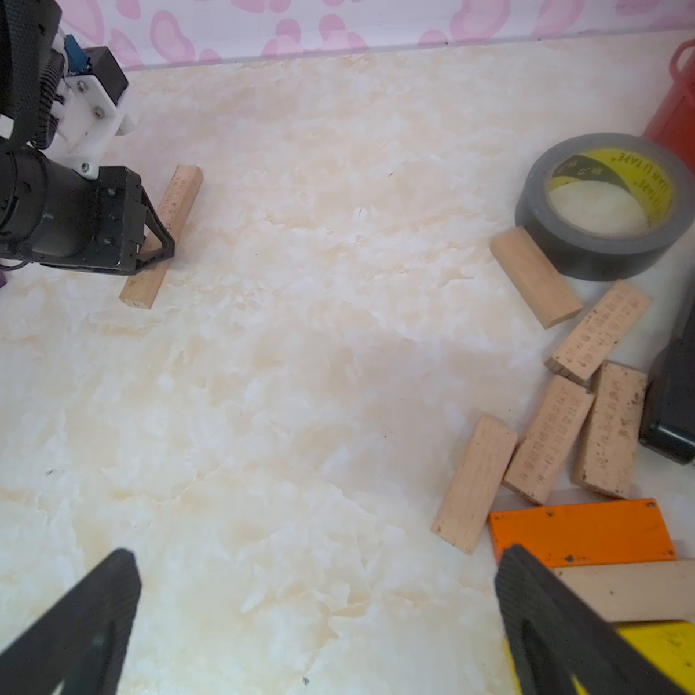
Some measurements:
how far do I still have to push forward to be even with the grey tape roll
Answer in metres.
=> 0.207
For alignment with the yellow block located at (x=672, y=656), how should the TCP move across and up or down in its own frame? Answer in metres. Use signs: + is left and down.
=> (-0.176, 0.123)
How far to the side of the end effector does the grey tape roll lie? Answer in metres. Count left as positive.
=> -0.201
how much left or right till im lined up with the orange block located at (x=579, y=533)
Answer in metres. Use signs: + is left.
=> -0.151
Tell me the distance from the viewpoint to the orange block located at (x=579, y=533). Answer in metres.
=> 0.219
Tell me which way, left or right, the TCP should go for the pale block located at (x=650, y=589).
=> right
